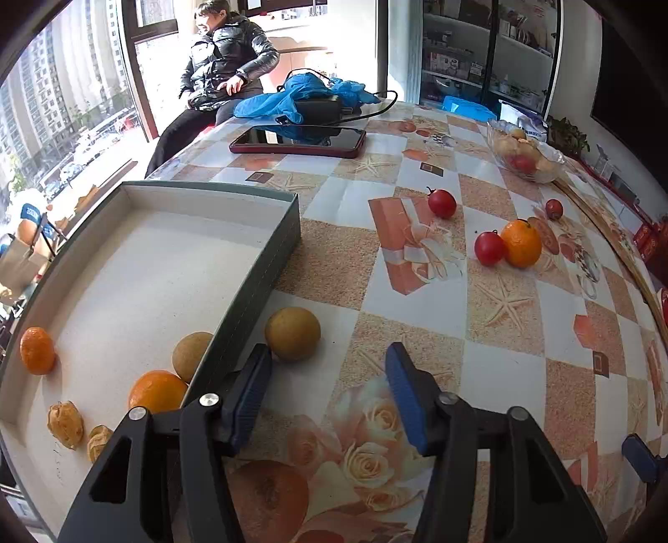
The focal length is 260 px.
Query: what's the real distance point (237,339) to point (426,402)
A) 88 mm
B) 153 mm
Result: A)
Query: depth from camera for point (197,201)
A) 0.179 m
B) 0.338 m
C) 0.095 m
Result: A)
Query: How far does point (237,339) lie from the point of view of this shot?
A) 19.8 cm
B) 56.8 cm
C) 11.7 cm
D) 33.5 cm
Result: C)
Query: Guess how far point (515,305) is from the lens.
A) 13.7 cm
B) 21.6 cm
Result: A)
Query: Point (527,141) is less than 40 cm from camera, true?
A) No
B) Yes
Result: B)
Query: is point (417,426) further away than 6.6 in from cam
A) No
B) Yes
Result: A)
